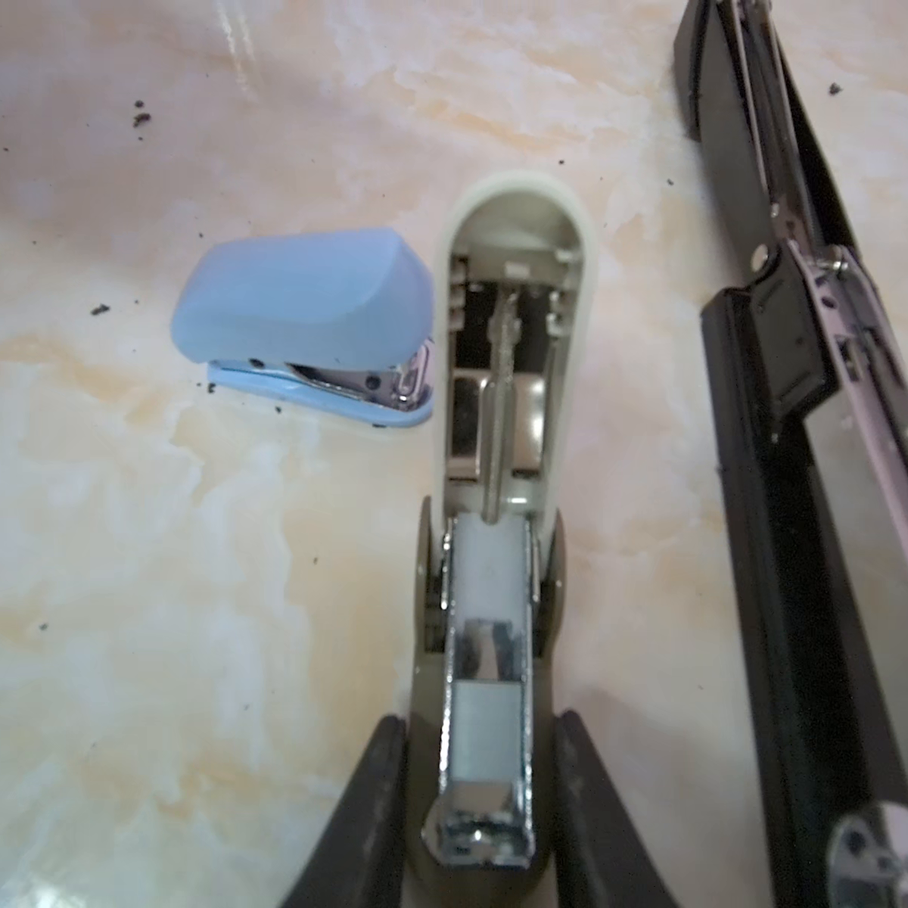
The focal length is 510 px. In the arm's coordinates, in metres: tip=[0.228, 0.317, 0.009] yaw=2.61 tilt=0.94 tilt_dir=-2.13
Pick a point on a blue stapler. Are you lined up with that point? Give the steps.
Blue stapler: pixel (302, 315)
Spot straight below the gripper: (467, 745)
Gap right in the image ≈ -0.033 m
Gap up in the image ≈ 0.070 m
Image right, in the arm's axes = (cos(yaw), sin(yaw)) = (cos(2.61), sin(2.61)) = (-0.862, 0.507)
Image up, in the arm's axes = (-sin(yaw), cos(yaw)) = (-0.507, -0.862)
Move = gap right * image right + gap up * image up = -0.033 * (-0.862, 0.507) + 0.070 * (-0.507, -0.862) = (-0.007, -0.077) m
New position = tip + move = (0.228, 0.317) + (-0.007, -0.077) = (0.221, 0.240) m
Distance to move = sqrt((-0.007)^2 + (-0.077)^2) = 0.077 m
Lined up (within 0.02 m)? 0.077 >= 0.02, so no
